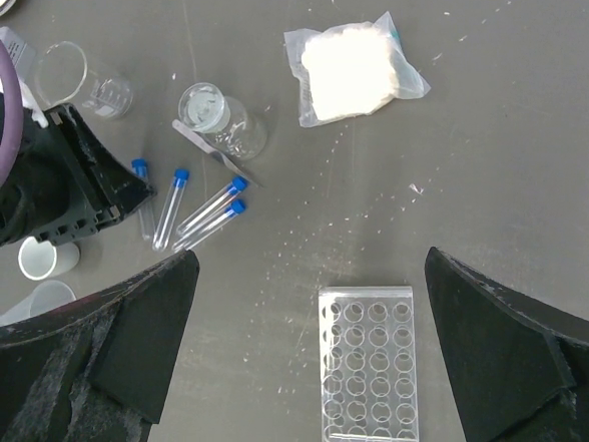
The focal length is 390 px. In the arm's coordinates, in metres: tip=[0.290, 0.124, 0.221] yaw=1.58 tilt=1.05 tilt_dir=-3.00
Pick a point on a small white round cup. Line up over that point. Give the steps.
Small white round cup: at (43, 261)
Going straight down, the gripper lands at: (365, 263)
Gap right in the image ≈ -0.318 m
Gap up in the image ≈ 0.000 m
Image right, in the arm's axes = (cos(yaw), sin(yaw)) = (cos(1.58), sin(1.58)) = (-0.009, 1.000)
Image up, in the arm's axes = (-sin(yaw), cos(yaw)) = (-1.000, -0.009)
Move = gap right * image right + gap up * image up = -0.318 * (-0.009, 1.000) + 0.000 * (-1.000, -0.009) = (0.003, -0.318) m
New position = tip + move = (0.290, 0.124) + (0.003, -0.318) = (0.293, -0.194) m
Length of the move = sqrt(0.003^2 + (-0.318)^2) = 0.318 m
Already lined up (within 0.02 m)? 0.318 >= 0.02, so no
